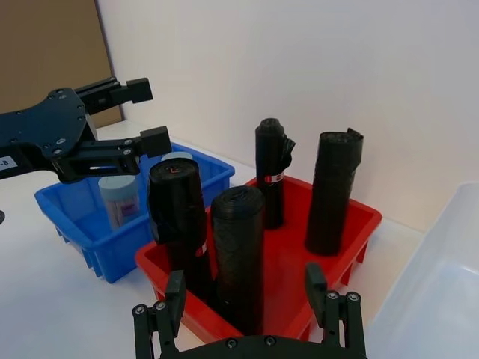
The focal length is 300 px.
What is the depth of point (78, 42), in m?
0.735
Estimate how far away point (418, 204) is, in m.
0.416
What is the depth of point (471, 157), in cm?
34.9
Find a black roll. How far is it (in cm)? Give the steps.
Position in the image: (340, 149)
Edge pixels: (313, 188), (349, 194)
Apparent span = √((349 − 313)² + (194 − 188)²) = 36 px
True span ≈ 4.1 cm
Distance = focal length × true span ÷ apparent span = 300 × 4.1 ÷ 36 = 34.2 cm
